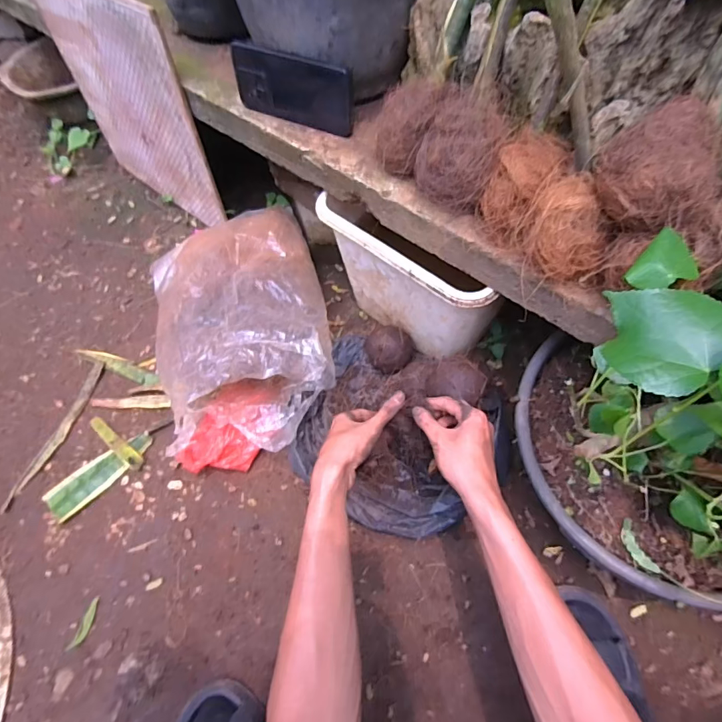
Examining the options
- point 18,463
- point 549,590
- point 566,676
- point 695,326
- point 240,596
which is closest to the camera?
point 695,326

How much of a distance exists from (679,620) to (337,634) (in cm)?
45.2

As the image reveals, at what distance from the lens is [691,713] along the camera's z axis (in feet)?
1.702

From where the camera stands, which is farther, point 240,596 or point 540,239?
point 240,596

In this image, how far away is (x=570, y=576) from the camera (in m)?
0.582

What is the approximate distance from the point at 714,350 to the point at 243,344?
0.450 meters

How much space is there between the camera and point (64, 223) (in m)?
0.970

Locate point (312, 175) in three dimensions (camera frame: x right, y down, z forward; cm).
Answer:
(-6.5, -24.9, 57.7)

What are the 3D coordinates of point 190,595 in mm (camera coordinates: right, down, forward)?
(-227, 310, 613)

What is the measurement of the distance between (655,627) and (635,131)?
57.6 cm

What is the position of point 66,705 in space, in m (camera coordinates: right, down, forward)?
(-0.357, 0.415, 0.568)

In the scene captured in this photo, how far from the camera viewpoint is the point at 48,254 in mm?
928

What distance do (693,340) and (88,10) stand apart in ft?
2.946

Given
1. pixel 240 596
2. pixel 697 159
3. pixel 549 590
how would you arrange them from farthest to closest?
pixel 240 596 → pixel 549 590 → pixel 697 159

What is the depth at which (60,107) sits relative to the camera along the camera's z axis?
40.15 inches

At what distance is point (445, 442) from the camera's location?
0.498 meters

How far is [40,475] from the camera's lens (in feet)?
2.308

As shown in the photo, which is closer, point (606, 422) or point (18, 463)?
point (606, 422)

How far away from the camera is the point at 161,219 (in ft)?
3.091

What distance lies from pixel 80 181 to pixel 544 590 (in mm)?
1213

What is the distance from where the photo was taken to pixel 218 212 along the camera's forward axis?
0.844 meters

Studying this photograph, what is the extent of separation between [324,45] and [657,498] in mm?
642

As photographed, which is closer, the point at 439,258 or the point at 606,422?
the point at 606,422
